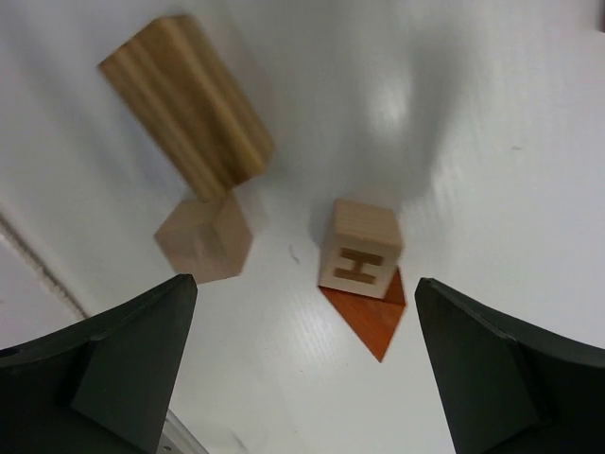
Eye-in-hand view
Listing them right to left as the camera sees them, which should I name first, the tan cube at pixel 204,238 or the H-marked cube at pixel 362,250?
The H-marked cube.

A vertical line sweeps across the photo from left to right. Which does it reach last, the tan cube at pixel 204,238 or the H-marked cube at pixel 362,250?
The H-marked cube.

